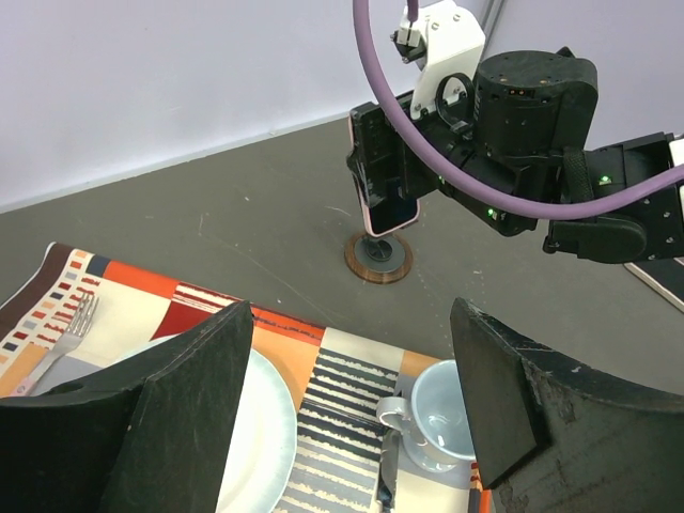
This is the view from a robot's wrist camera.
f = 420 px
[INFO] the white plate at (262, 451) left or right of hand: left
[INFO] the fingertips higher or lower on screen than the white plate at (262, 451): higher
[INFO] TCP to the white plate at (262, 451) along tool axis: 1.1in
